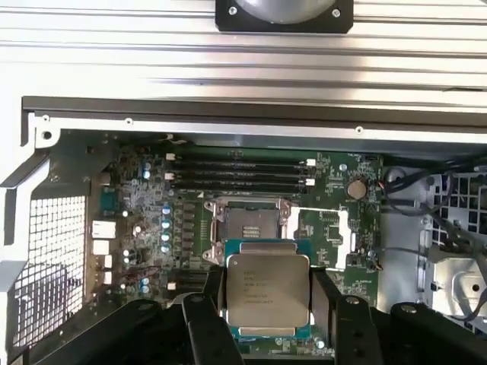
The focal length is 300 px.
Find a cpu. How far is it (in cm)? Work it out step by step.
Position in the image: (268, 295)
Opposite edges: (267, 240), (267, 337)
Apparent span = 337 - 240 = 97 px
Real span ≈ 5.0 cm
Distance from the camera = focal length × real span / apparent span = 300 × 5.0 / 97 = 15.5 cm
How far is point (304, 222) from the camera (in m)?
0.332
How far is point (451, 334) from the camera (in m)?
0.093
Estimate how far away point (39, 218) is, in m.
0.227
